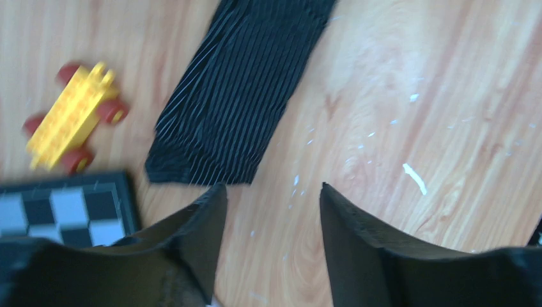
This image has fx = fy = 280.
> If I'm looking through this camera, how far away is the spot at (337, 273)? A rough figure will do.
11 cm
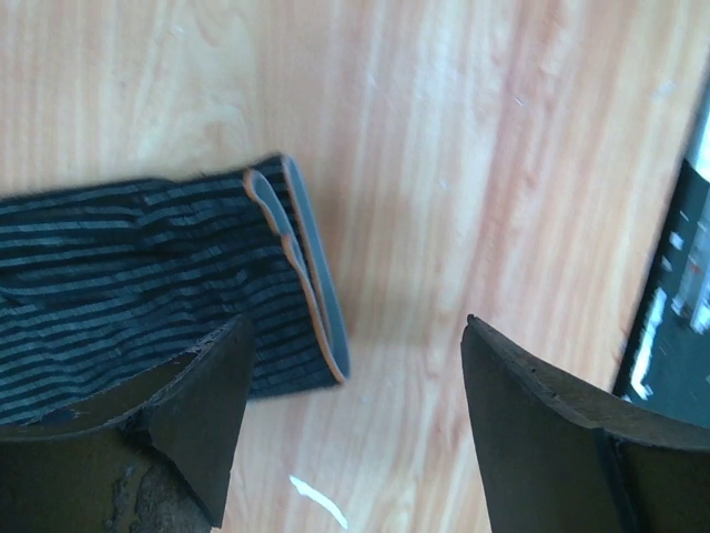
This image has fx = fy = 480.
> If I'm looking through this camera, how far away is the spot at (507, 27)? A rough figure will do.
17 cm
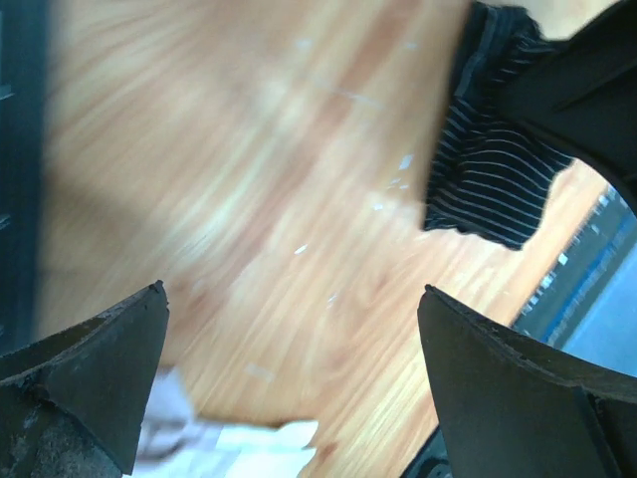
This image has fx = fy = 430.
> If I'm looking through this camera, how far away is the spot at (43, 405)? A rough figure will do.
7 cm
